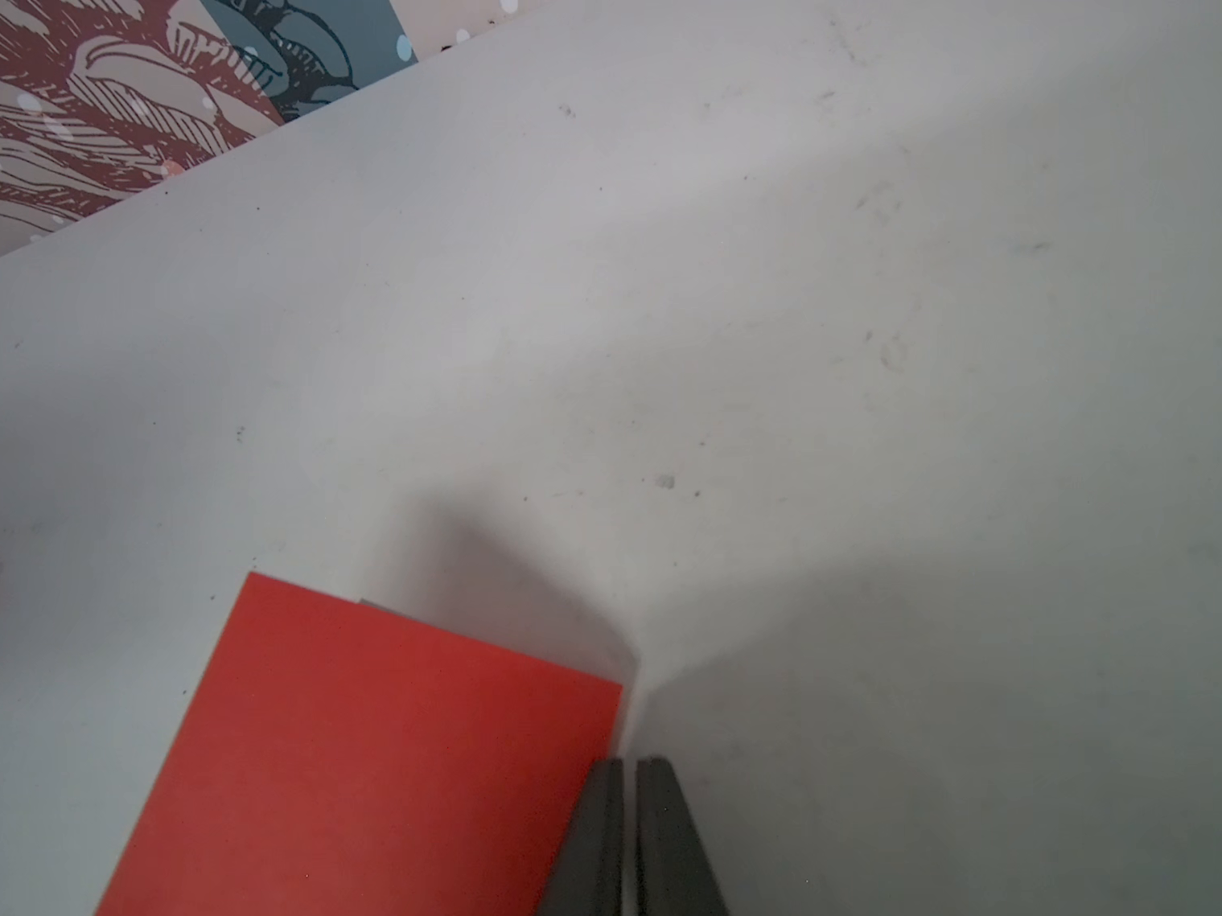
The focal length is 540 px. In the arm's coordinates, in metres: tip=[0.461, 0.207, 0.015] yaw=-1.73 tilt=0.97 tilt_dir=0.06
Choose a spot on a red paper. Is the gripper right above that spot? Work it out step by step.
Red paper: at (350, 829)
Going straight down, the gripper lands at: (639, 785)
Error right in the picture ~ -0.039 m
Error up in the picture ~ -0.006 m
Picture right, in the arm's axes = (cos(yaw), sin(yaw)) = (cos(-1.73), sin(-1.73)) = (-0.159, -0.987)
Picture up, in the arm's axes = (-sin(yaw), cos(yaw)) = (0.987, -0.159)
Move = error right * picture right + error up * picture up = -0.039 * (-0.159, -0.987) + (-0.006) * (0.987, -0.159) = (0.000, 0.039) m
Goal = tip + move = (0.461, 0.207) + (0.000, 0.039) = (0.461, 0.246) m
Distance to move = sqrt(0.000**2 + 0.039**2) = 0.039 m
Lined up (within 0.02 m)? 0.039 >= 0.02, so no
